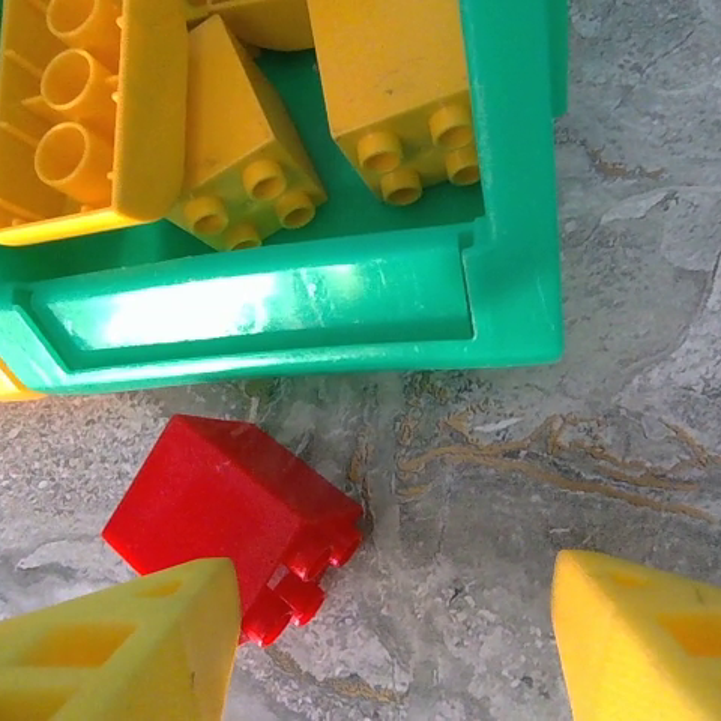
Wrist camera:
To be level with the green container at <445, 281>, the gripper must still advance 0.028 m.
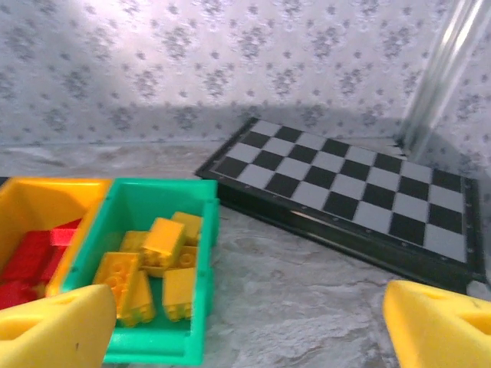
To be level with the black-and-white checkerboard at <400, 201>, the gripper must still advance 0.266 m.
